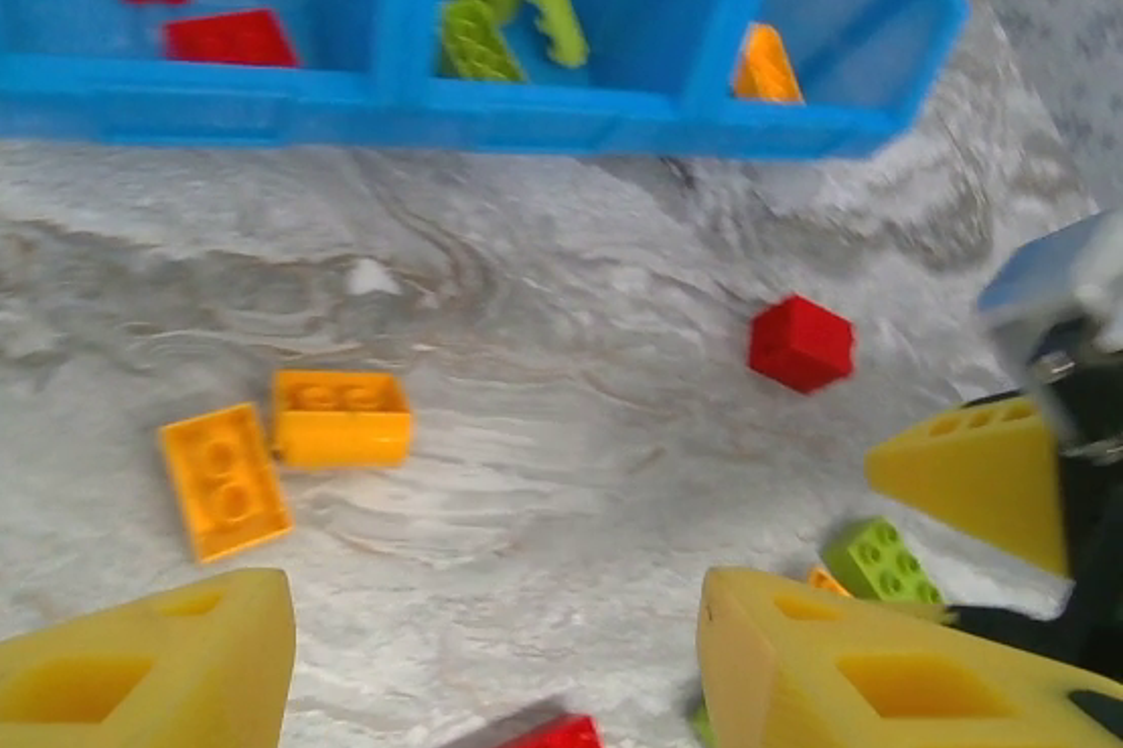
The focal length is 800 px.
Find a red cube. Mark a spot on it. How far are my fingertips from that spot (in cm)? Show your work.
Where the fingertips would meet: pixel (495, 612), depth ≈ 9.3 cm
Red cube: pixel (801, 343), depth ≈ 38.2 cm
Ahead = object depth - fingertip depth = 38.2 - 9.3 = 28.9 cm
Right of the fingertips ≈ 15.1 cm
Down from the fingertips ≈ -2.0 cm
Straight-line distance = sqrt(ahead^2 + right^2 + down^2) = sqrt(28.9^2 + 15.1^2 + (-2.0)^2) = 32.7 cm
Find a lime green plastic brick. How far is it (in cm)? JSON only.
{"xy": [558, 23], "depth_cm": 40.7}
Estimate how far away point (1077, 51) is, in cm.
68.0
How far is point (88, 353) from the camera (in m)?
0.290
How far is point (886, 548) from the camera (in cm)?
36.8
